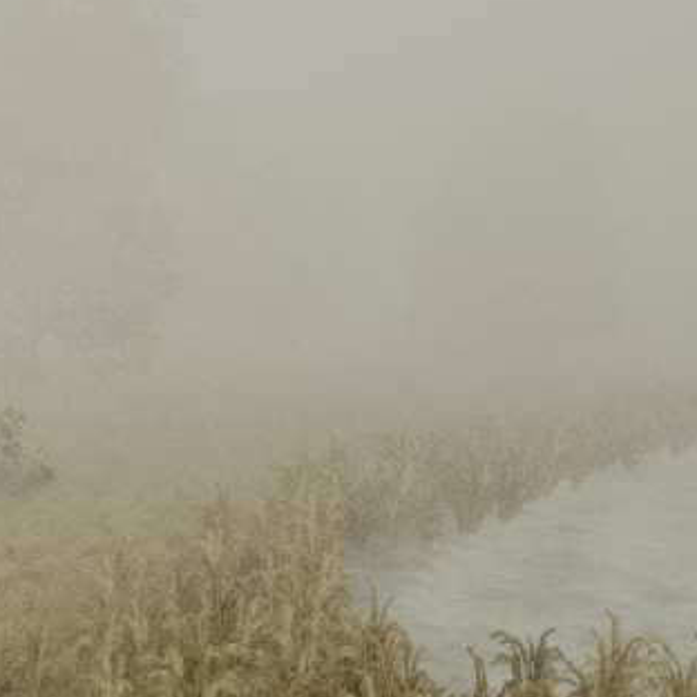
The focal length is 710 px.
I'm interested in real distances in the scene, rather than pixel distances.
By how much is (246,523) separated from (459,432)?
891 cm

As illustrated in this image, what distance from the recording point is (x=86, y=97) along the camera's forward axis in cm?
2625

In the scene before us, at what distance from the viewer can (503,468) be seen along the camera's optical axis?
58.0 ft

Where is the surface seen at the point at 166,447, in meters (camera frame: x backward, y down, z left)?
(-19.29, 2.67, 5.04)

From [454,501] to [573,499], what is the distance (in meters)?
5.41

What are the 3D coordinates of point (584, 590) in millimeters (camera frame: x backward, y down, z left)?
(-14595, 4403, -4213)

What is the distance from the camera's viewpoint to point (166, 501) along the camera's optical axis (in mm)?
14576

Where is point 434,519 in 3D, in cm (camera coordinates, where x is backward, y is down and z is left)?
(-1518, 335, -160)

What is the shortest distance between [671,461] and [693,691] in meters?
20.1

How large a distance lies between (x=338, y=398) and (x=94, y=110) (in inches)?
618

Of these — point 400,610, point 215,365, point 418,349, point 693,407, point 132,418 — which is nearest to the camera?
point 400,610

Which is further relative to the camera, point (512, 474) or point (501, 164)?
point (501, 164)

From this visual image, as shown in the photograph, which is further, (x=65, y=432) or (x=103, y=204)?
(x=103, y=204)

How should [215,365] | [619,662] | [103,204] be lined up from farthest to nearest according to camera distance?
1. [215,365]
2. [103,204]
3. [619,662]

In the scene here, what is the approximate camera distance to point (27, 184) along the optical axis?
75.0 ft

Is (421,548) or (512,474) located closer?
(421,548)

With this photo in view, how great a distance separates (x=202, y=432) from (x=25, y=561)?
887 cm

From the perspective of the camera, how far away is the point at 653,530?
18.9 meters
